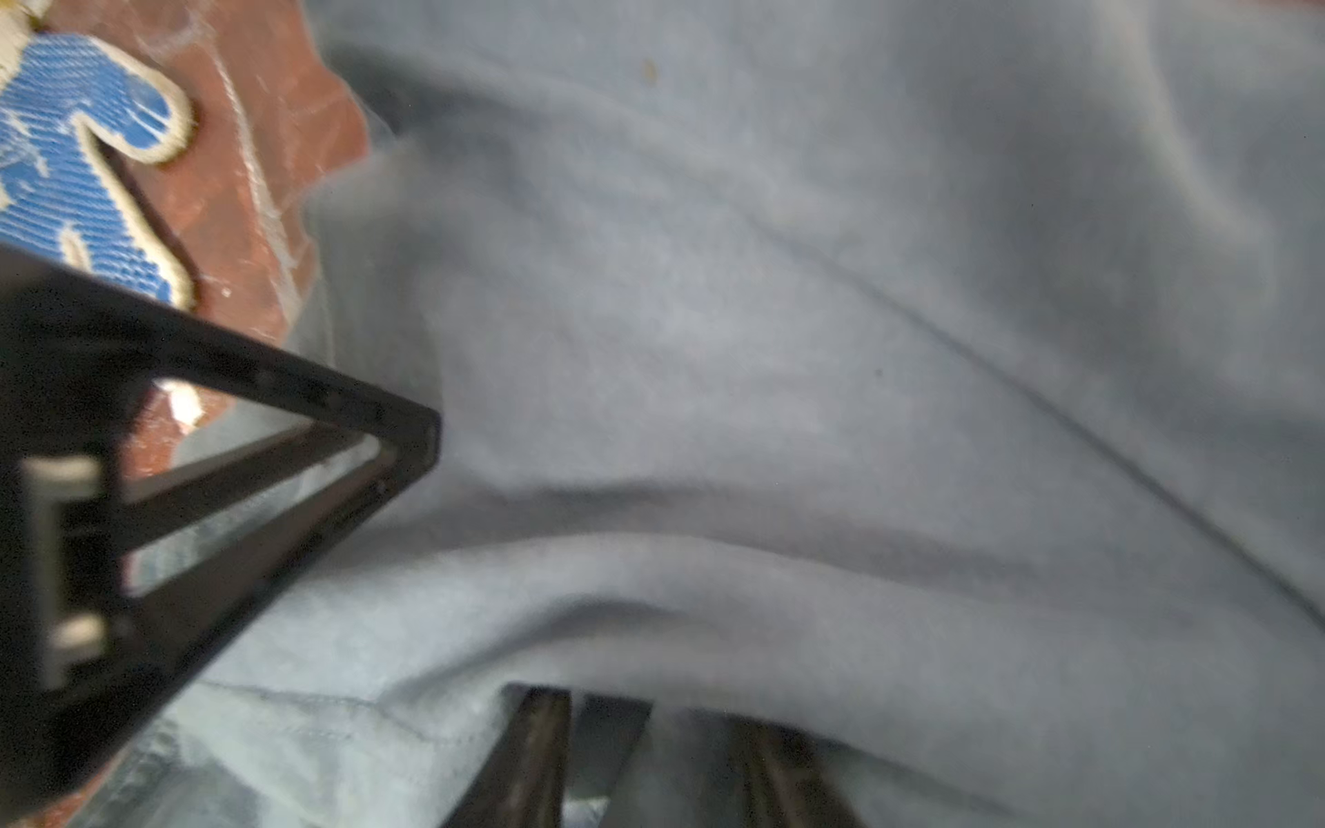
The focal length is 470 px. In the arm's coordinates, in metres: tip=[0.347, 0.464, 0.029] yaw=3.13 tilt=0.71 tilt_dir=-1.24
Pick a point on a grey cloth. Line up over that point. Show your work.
Grey cloth: pixel (844, 300)
Where the gripper would land: (641, 682)
Error right in the picture ≈ 0.043 m
Error up in the picture ≈ 0.071 m
Picture right, in the arm's axes = (cos(yaw), sin(yaw)) = (cos(3.13), sin(3.13)) = (-1.000, 0.012)
Picture up, in the arm's axes = (-sin(yaw), cos(yaw)) = (-0.012, -1.000)
Move = error right × picture right + error up × picture up = 0.043 × (-1.000, 0.012) + 0.071 × (-0.012, -1.000) = (-0.044, -0.070) m
Goal = tip + move = (0.347, 0.464) + (-0.044, -0.070) = (0.303, 0.394) m
Length of the move = √((-0.044)² + (-0.070)²) = 0.083 m
Lined up to begin with (within 0.02 m)? 0.083 ≥ 0.02, so no
